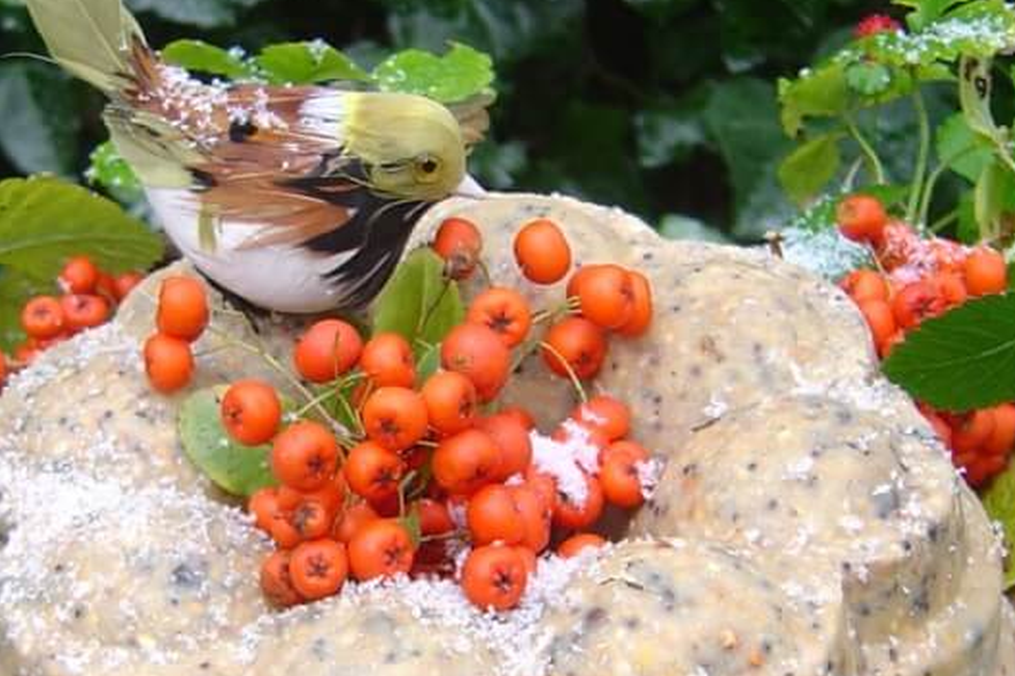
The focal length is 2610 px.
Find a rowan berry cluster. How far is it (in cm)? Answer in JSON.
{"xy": [432, 434], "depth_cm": 45.9}
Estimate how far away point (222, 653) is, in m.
0.446
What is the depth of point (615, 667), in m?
0.436
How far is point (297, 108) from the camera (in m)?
0.458
